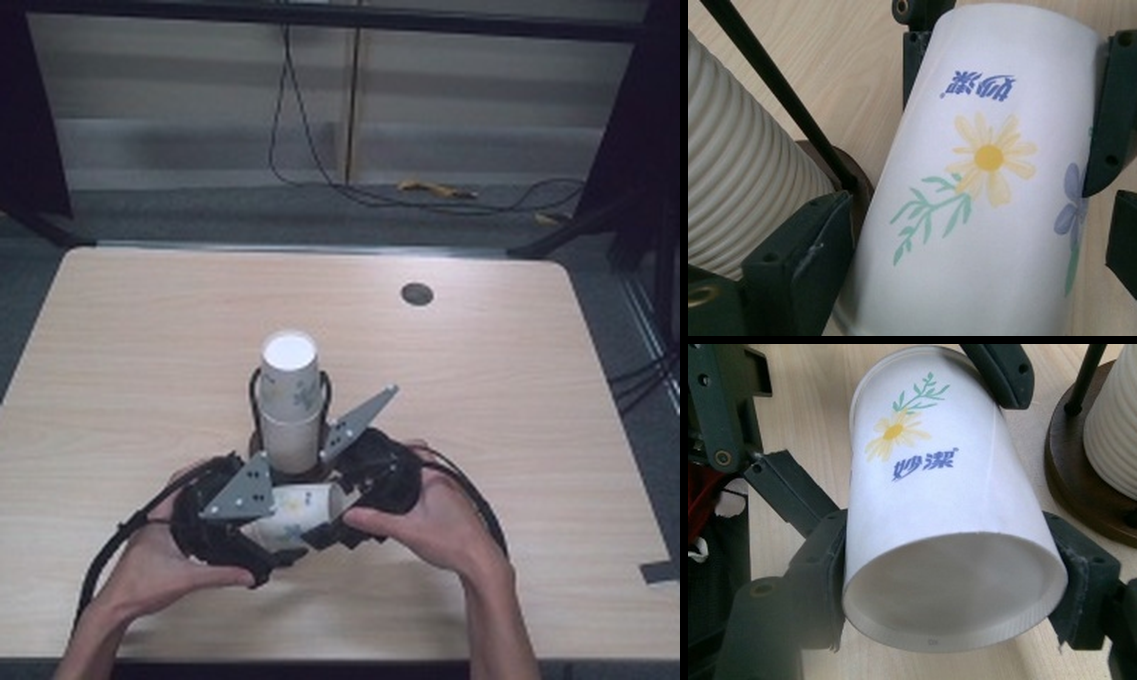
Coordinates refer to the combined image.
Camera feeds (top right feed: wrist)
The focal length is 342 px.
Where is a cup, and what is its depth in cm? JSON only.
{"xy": [982, 204], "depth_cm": 7.0}
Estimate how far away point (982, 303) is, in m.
0.068
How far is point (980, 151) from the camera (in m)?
0.072
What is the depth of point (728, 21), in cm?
9.5
